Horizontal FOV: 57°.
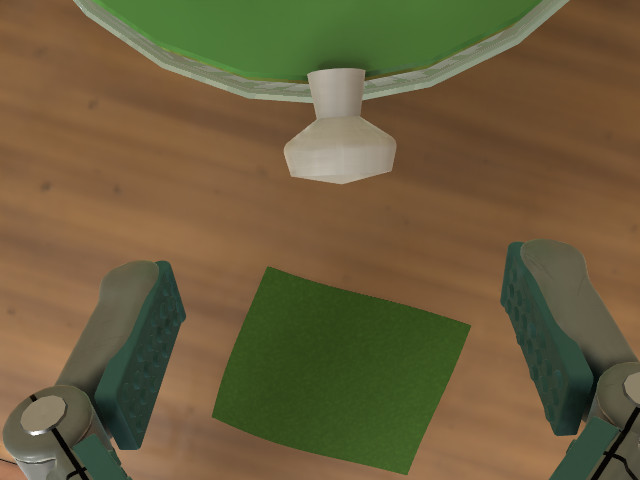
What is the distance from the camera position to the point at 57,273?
0.313m

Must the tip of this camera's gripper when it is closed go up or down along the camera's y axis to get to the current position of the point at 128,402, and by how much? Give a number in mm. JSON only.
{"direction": "down", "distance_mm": 18}

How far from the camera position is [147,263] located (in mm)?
116

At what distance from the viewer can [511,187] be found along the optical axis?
293mm

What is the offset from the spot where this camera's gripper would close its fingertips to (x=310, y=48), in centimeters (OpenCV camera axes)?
(-0.6, -6.1, 4.2)

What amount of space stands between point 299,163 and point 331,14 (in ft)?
0.141

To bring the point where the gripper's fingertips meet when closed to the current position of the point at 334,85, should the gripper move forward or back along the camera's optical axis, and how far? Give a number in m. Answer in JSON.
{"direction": "forward", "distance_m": 0.033}

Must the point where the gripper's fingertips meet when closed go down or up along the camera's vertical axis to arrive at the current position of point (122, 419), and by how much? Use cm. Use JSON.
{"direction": "down", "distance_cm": 2.0}

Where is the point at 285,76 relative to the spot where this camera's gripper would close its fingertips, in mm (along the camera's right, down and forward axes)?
(-13, -54, 44)

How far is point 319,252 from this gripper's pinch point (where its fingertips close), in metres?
0.183

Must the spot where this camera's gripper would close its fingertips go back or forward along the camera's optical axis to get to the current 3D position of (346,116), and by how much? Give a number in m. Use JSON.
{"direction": "forward", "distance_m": 0.035}

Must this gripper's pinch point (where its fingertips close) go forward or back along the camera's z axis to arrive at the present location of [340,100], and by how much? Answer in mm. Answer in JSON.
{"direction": "forward", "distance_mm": 34}

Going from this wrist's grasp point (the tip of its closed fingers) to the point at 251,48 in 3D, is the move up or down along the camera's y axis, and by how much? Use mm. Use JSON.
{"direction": "up", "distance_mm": 62}

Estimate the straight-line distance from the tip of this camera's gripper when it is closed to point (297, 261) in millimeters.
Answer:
185

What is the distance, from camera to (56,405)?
8.9 cm

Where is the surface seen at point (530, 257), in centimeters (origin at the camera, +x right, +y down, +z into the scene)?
(3.9, 0.3, 10.8)

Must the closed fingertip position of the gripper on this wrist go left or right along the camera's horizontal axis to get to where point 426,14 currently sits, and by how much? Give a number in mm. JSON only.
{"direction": "right", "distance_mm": 25}

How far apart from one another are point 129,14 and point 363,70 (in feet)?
0.221

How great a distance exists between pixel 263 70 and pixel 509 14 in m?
0.068

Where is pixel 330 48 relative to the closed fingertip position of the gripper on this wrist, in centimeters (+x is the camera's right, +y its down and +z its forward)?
(-0.1, -6.1, 4.1)
